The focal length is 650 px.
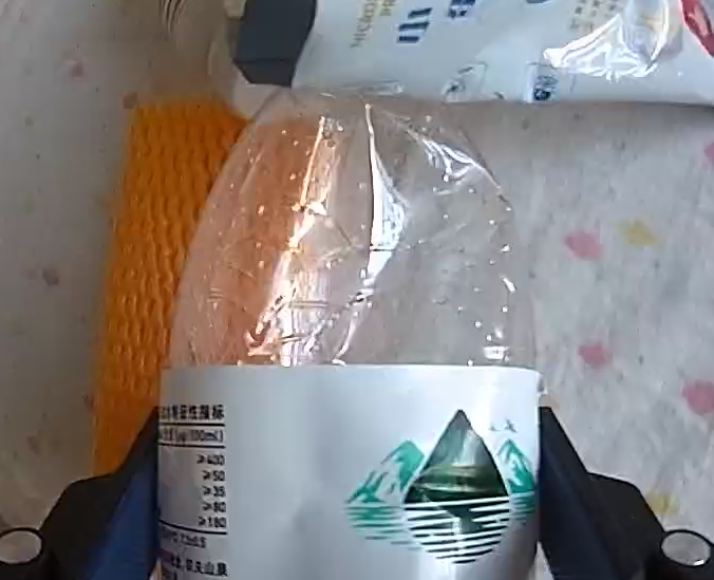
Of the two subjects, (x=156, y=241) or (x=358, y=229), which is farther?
(x=156, y=241)

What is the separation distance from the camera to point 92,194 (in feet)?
0.749

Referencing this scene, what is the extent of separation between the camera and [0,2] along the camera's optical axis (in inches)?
10.73

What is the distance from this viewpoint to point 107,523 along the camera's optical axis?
0.268 ft

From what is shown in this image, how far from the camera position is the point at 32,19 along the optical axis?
0.846 ft

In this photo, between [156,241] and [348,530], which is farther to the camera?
[156,241]

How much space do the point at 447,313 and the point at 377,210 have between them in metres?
0.019

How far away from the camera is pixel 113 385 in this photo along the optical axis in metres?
0.183

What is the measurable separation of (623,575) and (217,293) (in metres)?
0.072

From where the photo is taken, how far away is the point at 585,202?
0.154 meters

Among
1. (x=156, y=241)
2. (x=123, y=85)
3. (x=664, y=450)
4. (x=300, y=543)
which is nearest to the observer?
(x=300, y=543)

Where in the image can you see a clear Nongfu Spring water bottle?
(357,499)

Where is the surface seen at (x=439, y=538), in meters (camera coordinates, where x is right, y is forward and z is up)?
(0.011, 0.084, -0.034)

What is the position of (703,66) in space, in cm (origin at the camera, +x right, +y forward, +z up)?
(7.8, 12.5, 4.9)

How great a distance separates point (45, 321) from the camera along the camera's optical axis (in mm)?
236

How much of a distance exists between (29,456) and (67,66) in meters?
0.164

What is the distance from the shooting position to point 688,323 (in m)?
0.141

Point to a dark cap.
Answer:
(277,3)

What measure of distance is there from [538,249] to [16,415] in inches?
8.51
